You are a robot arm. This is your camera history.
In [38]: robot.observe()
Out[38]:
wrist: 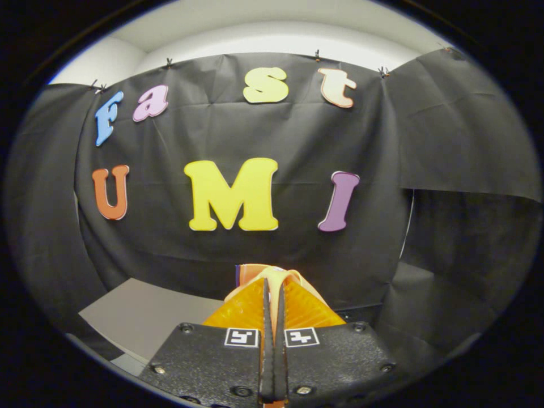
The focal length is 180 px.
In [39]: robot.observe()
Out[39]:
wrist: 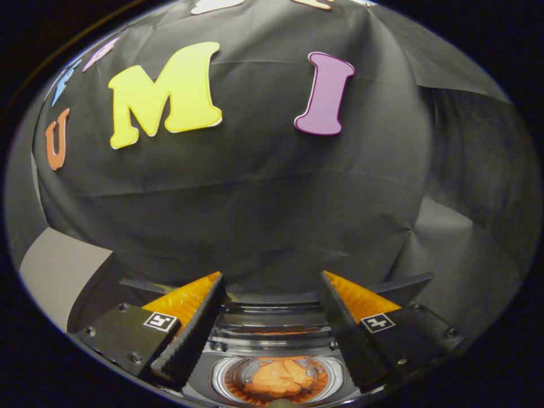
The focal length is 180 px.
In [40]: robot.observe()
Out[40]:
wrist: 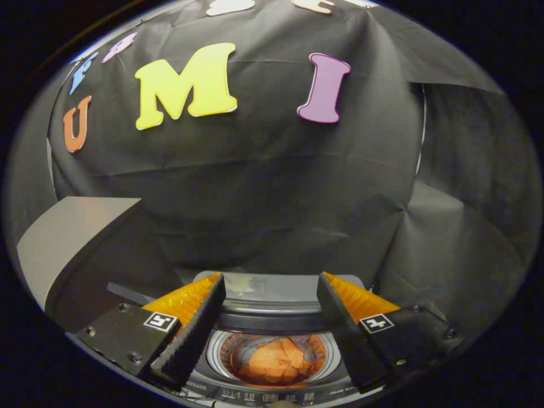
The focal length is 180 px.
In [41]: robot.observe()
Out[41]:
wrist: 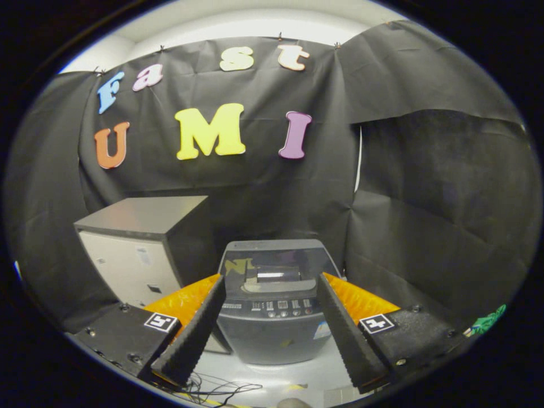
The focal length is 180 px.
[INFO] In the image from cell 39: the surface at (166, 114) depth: 35 centimeters
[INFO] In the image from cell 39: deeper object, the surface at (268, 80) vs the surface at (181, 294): the surface at (268, 80)
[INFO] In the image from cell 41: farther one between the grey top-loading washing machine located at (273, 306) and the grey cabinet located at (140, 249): the grey top-loading washing machine
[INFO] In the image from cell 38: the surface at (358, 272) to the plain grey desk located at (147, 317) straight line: 86 centimeters
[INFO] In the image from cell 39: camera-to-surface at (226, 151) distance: 45 centimeters
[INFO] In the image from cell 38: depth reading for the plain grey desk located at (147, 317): 27 centimeters
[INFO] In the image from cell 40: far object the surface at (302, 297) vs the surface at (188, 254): the surface at (188, 254)
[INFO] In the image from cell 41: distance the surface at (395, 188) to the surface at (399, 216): 14 centimeters
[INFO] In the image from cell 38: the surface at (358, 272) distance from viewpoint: 74 centimeters
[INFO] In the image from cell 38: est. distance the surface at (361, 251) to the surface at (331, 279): 22 centimeters
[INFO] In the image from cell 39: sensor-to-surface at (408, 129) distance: 35 centimeters
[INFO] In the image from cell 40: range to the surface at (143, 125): 44 centimeters
